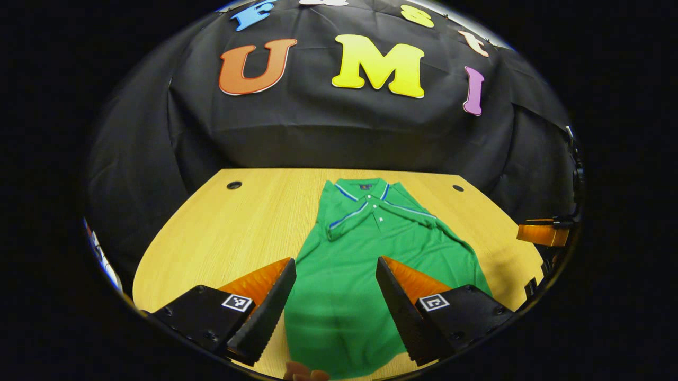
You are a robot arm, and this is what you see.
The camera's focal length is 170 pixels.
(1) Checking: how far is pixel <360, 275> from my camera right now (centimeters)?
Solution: Approximately 23.4 centimeters.
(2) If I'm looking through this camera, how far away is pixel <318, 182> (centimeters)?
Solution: 51.1 centimeters from the camera.
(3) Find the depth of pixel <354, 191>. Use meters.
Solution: 0.466 meters.
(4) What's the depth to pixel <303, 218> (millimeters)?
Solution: Around 353 millimeters.
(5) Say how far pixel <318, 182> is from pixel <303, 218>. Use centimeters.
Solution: They're about 18.8 centimeters apart.
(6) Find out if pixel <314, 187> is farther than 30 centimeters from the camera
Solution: yes
